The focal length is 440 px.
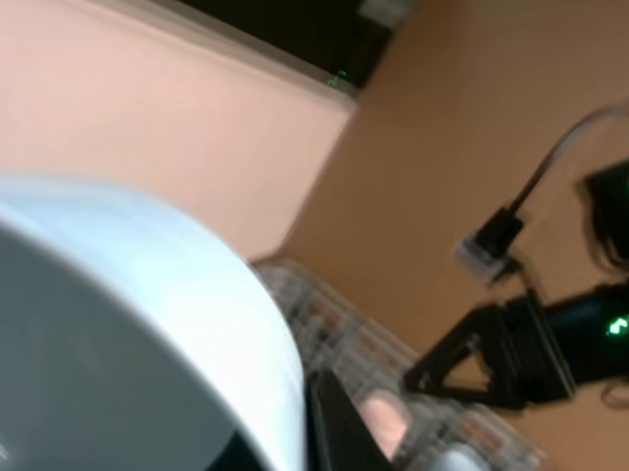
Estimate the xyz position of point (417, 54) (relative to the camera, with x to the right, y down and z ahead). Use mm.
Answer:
(193, -341, 818)

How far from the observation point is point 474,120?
0.794 m

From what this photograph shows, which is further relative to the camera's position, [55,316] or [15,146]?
[15,146]

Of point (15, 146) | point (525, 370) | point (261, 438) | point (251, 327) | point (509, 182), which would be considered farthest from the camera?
point (509, 182)

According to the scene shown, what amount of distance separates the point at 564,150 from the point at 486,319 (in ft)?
1.954

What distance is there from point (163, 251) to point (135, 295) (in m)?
0.019

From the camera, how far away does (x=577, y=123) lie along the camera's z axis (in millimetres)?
729

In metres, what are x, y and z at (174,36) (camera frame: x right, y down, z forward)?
(-0.138, -0.195, 0.421)

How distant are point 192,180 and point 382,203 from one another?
438 millimetres

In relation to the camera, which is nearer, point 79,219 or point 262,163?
point 79,219

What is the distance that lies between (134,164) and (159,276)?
1.425 ft

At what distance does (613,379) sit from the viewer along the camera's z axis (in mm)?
266

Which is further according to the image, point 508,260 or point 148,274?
point 508,260

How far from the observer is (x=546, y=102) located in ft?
2.435

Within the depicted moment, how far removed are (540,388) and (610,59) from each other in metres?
0.666

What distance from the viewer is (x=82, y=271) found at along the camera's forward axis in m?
0.064

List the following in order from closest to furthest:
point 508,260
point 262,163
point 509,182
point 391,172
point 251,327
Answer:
point 251,327
point 508,260
point 262,163
point 509,182
point 391,172

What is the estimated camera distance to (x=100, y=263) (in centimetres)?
6.7

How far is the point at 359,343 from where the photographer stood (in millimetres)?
693

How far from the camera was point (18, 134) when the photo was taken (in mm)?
340

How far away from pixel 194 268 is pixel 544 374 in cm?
24.9

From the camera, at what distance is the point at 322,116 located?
79.5 centimetres

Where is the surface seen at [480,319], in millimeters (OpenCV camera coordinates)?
(106, 54, 281)
